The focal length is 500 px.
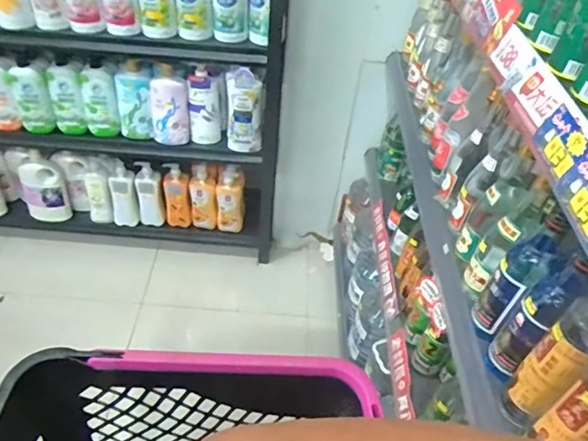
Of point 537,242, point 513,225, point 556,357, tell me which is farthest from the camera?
point 513,225

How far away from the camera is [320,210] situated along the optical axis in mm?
1907

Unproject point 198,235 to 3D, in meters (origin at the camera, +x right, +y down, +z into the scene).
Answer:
(-0.363, 0.057, 1.879)

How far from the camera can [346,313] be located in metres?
1.594

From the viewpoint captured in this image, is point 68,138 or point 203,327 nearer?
point 68,138

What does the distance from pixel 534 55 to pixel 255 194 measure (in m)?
1.265

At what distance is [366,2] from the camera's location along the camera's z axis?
1.401 m

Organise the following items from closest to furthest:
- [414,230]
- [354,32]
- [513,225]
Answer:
[513,225] < [414,230] < [354,32]

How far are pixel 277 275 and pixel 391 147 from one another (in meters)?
0.705

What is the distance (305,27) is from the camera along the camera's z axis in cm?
137.9

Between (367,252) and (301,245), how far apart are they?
527 mm

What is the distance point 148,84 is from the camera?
1410 millimetres

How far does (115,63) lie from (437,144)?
3.180 ft

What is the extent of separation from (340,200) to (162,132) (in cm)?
69.2

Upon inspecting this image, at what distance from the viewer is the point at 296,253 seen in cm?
191.3

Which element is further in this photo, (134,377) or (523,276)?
(134,377)

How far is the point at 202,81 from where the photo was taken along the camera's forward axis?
1471 mm

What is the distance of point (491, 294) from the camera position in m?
0.726

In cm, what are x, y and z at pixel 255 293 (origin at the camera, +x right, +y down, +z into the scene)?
(-15.1, 28.9, 194.0)

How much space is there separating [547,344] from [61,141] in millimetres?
1533

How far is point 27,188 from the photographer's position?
5.783 feet

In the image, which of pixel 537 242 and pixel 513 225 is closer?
pixel 537 242

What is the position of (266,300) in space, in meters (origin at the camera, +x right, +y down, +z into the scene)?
(-0.107, 0.313, 1.929)
